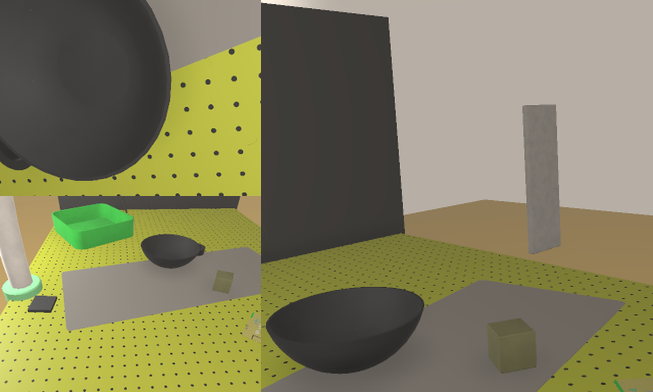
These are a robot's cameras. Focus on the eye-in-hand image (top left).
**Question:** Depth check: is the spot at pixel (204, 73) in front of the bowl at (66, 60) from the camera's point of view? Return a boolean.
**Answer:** true

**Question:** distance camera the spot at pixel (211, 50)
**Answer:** around 22.4cm

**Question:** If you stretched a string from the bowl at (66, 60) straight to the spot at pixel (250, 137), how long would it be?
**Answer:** around 17.8cm

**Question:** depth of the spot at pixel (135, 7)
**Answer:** around 21.0cm

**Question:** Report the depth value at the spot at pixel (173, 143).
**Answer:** around 25.3cm

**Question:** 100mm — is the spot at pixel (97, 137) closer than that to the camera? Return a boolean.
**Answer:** false

